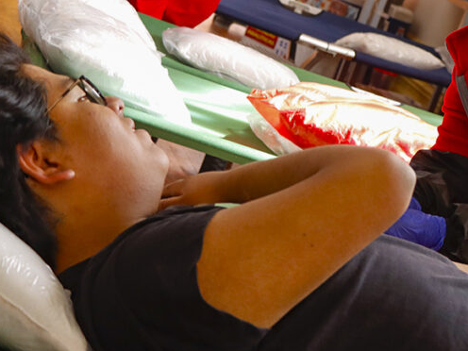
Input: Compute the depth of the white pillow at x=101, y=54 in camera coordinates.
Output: Approx. 7.3 feet.
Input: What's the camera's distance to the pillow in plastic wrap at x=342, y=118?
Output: Approx. 8.1 feet.
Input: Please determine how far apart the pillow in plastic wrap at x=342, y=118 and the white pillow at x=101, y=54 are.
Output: Approx. 1.7 feet.
